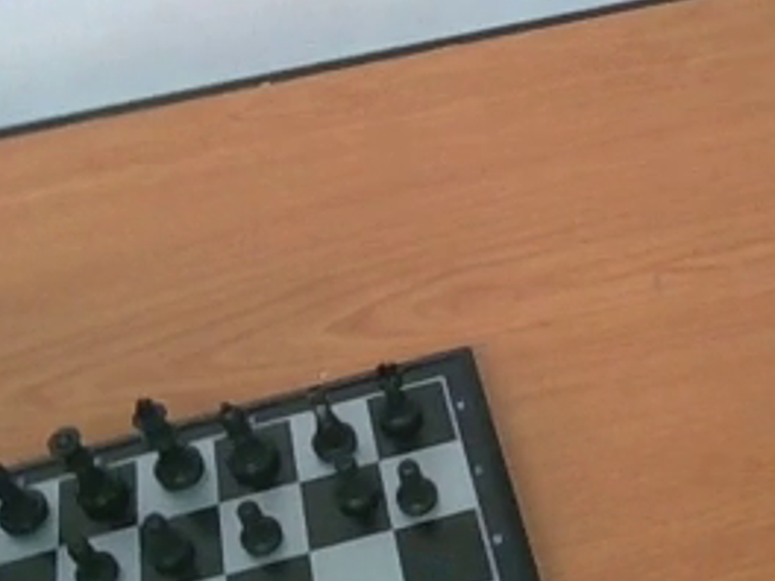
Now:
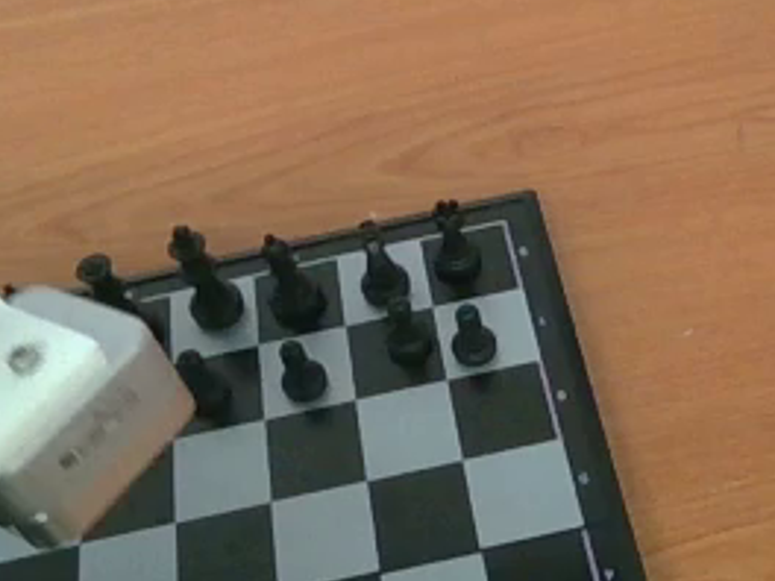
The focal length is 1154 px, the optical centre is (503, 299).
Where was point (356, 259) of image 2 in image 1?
[307, 419]
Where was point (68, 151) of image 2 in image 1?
[39, 323]
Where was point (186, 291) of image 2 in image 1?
[150, 456]
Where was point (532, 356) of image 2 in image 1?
[471, 503]
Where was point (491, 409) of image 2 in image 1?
[434, 555]
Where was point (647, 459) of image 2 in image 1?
out of view
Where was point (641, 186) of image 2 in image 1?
[568, 337]
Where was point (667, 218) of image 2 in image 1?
[593, 366]
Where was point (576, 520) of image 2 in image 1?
out of view
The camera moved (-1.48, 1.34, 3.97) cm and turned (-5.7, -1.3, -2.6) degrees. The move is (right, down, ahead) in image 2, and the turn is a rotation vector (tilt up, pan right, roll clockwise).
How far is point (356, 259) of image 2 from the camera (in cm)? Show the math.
In image 1: (307, 419)
Lens distortion: small
With the camera's turn undone = (307, 419) rotated by (5.7, 1.3, 2.6) degrees = (332, 295)
Disparity in y = 295 - 259 = 36 px
Pixels from centre = 295 - 299 = -4 px
Depth = (focal length * move down - pixels from centre * move ahead) / disparity = (1154 * 1.34 - (-4) * 3.97) / 36 = (1546.36 - (-15.88)) / 36 = 1562.24 / 36 = 43.4 cm
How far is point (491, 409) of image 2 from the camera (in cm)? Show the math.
In image 1: (434, 555)
Lens distortion: small
With the camera's turn undone = (434, 555) rotated by (5.7, 1.3, 2.6) degrees = (452, 434)
Disparity in x = 452 - 491 = -39 px
Pixels from centre = 452 - 503 = -51 px
Depth = (focal length * move right - pixels from centre * move ahead) / disparity = (1154 * (-1.48) - (-51) * 3.97) / (-39) = (-1707.92 - (-202.47)) / (-39) = -1505.45 / (-39) = 38.6 cm
